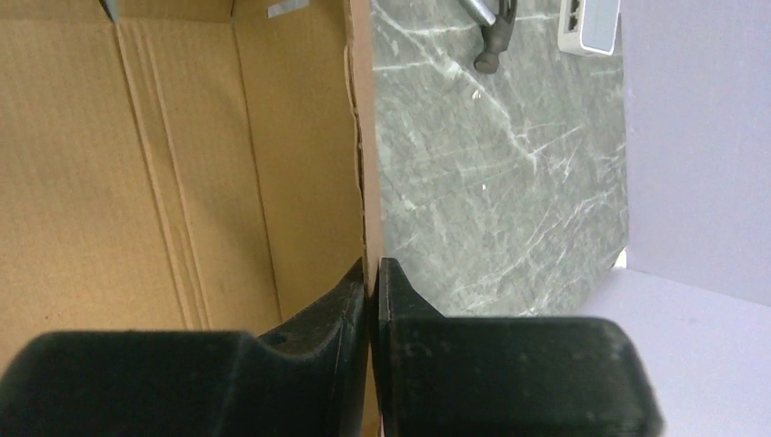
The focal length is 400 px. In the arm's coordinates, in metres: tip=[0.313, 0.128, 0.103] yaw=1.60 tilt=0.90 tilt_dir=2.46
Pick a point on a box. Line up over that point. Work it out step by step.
Box: at (191, 218)
Spot straight below the gripper: (284, 223)
Gap right in the picture ≈ -0.043 m
Gap up in the picture ≈ 0.006 m
Picture right, in the arm's axes = (cos(yaw), sin(yaw)) = (cos(1.60), sin(1.60)) = (-0.029, 1.000)
Picture up, in the arm's axes = (-sin(yaw), cos(yaw)) = (-1.000, -0.029)
Move = gap right · picture right + gap up · picture up = -0.043 · (-0.029, 1.000) + 0.006 · (-1.000, -0.029) = (-0.005, -0.043) m
Goal = tip + move = (0.313, 0.128) + (-0.005, -0.043) = (0.308, 0.085) m
Distance to move = √((-0.005)² + (-0.043)²) = 0.043 m
Lined up already (within 0.02 m)? 0.043 ≥ 0.02, so no
